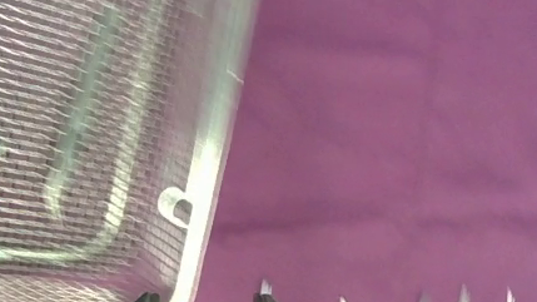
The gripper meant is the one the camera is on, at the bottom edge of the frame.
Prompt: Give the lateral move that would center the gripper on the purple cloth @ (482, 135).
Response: Close to 21.2 cm to the right.

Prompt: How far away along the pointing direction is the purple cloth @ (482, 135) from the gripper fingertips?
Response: Approximately 24.0 cm.

